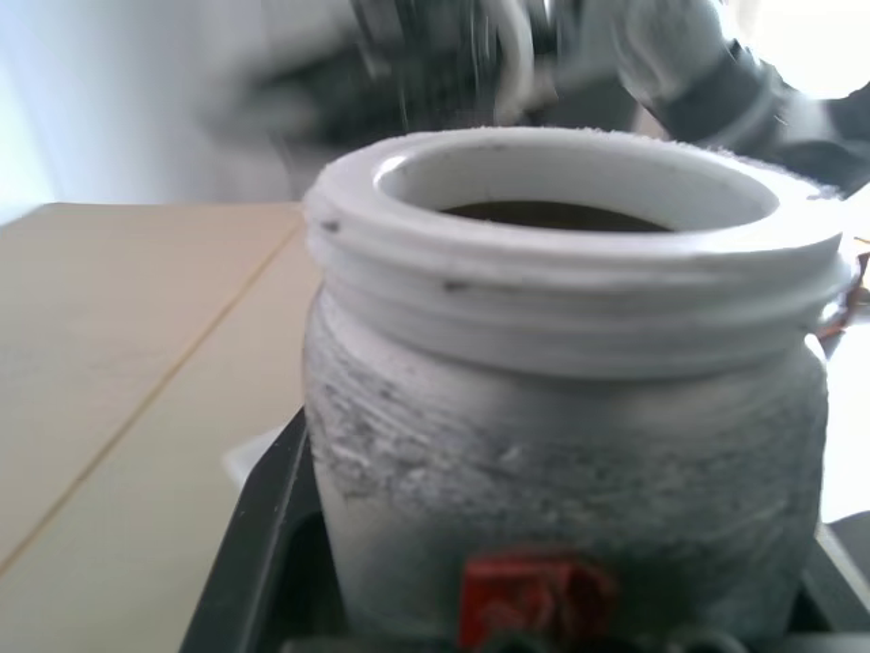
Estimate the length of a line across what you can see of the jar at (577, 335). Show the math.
Actual span ≈ 4.9 cm
Opposite edges: (577, 552), (578, 131)
Span in pixels = √((578 - 577)² + (552 - 131)²) = 421 px
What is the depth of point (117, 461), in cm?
32.5
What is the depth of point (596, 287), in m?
0.050
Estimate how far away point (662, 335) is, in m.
0.052
